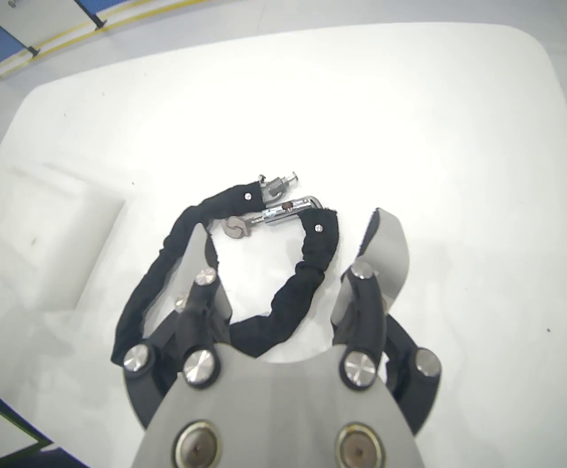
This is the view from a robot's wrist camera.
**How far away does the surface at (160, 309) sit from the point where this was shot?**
Approximately 8.9 in.

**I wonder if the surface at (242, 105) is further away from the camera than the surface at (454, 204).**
Yes.

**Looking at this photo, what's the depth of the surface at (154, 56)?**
Approximately 14.0 in.

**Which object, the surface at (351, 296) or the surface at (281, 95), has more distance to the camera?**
The surface at (281, 95).

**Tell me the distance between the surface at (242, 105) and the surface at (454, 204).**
Approximately 10.6 in.

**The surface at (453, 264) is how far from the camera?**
Approximately 6.9 in.

